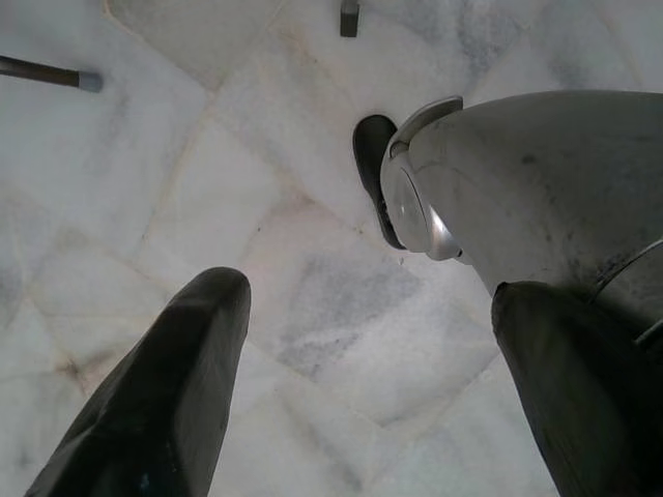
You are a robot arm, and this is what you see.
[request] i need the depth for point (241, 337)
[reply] Maybe 9.8 centimeters.
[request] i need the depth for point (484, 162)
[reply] Maybe 16.2 centimeters.
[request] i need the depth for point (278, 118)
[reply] Maybe 58.8 centimeters.
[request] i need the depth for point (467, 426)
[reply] Maybe 69.3 centimeters.
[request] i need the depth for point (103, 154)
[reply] Maybe 60.5 centimeters.
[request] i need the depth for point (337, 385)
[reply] Maybe 68.3 centimeters.
